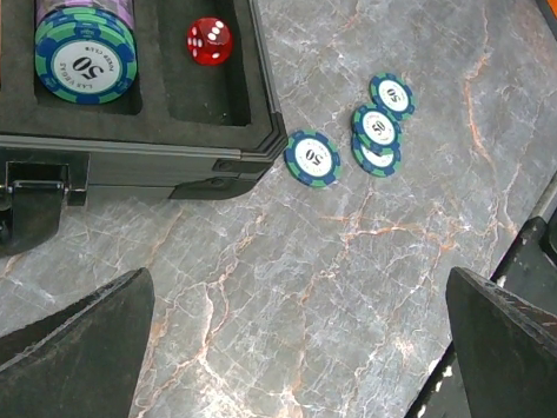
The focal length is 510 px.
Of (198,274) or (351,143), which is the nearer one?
(198,274)

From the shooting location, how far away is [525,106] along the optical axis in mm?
454

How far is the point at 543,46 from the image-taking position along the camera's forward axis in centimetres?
50.6

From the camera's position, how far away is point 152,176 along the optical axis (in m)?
0.230

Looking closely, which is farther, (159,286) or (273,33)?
(273,33)

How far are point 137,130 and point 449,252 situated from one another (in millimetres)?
233

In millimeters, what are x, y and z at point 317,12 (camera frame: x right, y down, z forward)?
(30, -147, 382)

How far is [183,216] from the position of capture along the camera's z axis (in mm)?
279

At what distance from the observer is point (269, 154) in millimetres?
236

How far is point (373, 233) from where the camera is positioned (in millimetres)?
328

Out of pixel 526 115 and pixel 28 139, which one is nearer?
pixel 28 139

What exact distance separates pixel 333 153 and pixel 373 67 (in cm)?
9.5

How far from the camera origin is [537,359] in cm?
8.9

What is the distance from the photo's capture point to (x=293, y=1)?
0.375m

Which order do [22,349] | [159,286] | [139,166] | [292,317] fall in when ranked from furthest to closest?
[292,317] → [159,286] → [139,166] → [22,349]

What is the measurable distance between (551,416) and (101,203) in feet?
0.751

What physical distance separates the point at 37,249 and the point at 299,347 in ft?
0.465

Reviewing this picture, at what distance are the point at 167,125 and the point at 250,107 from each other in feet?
0.146

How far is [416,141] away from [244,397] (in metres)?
0.223

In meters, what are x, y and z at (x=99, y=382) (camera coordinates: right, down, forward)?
(-0.039, 0.037, 0.111)

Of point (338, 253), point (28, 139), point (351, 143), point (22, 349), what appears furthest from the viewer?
point (351, 143)

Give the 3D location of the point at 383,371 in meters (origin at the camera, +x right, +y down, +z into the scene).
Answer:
(0.062, 0.096, 0.295)

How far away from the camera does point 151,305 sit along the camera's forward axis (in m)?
0.151
